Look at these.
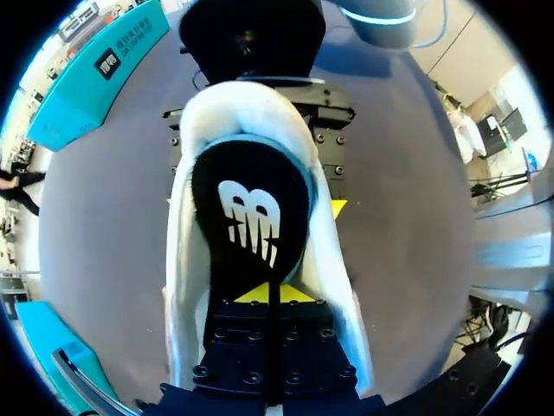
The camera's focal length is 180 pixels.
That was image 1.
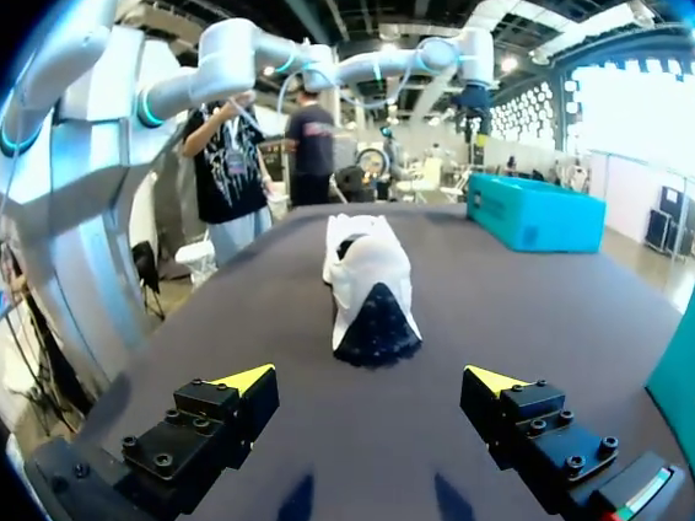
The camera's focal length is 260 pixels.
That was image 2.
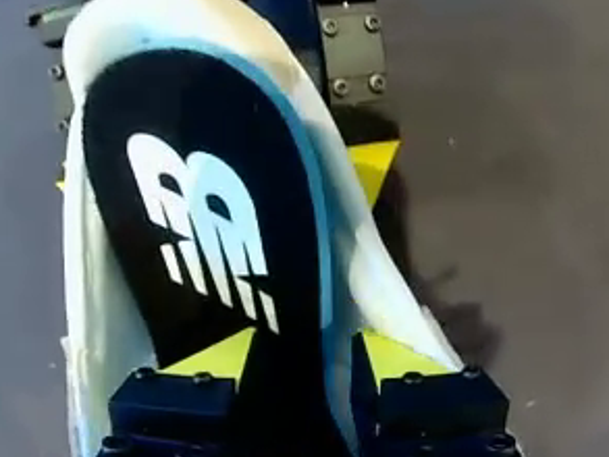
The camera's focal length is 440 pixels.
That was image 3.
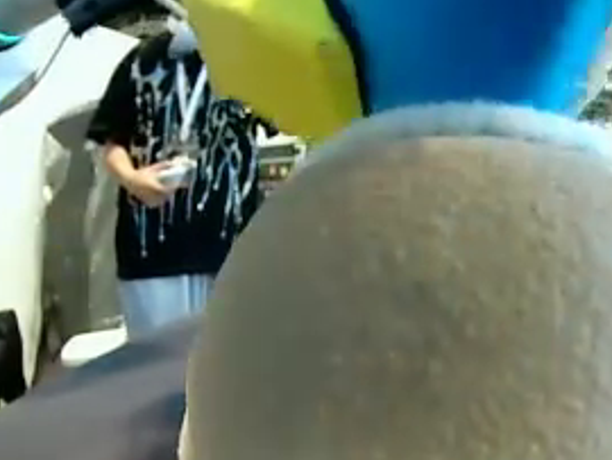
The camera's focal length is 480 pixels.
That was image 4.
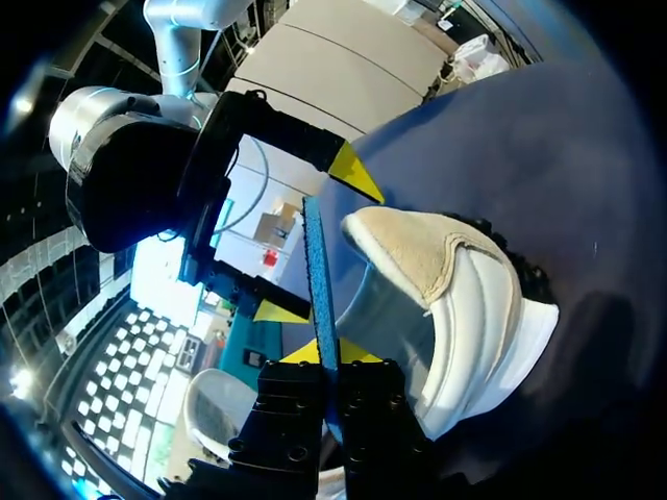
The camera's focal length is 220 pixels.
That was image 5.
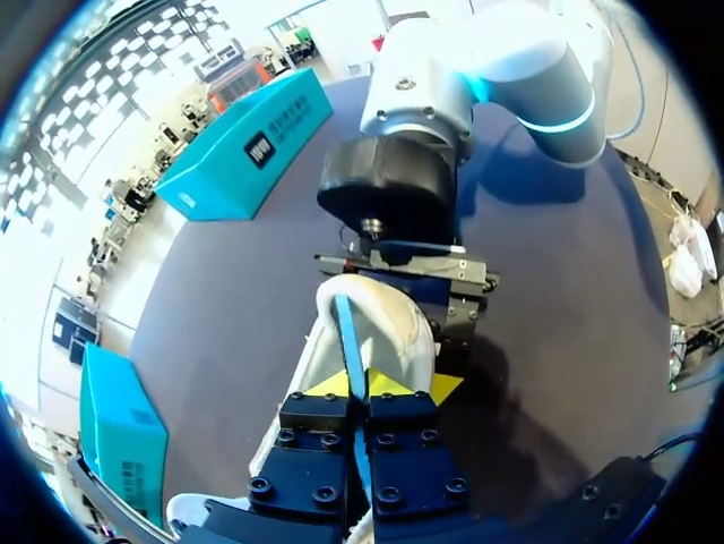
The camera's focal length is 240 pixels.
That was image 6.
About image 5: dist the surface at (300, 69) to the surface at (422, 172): 210 cm
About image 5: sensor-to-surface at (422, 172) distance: 27 cm
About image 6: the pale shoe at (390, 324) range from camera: 10 cm
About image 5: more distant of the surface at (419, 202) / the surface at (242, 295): The surface at (419, 202)
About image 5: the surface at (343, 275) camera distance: 37 cm
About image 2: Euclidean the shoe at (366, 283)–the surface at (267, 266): 34 cm
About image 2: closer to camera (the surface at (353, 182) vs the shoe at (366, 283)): The shoe at (366, 283)
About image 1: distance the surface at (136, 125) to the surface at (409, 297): 41 cm
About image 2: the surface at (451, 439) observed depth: 15 cm
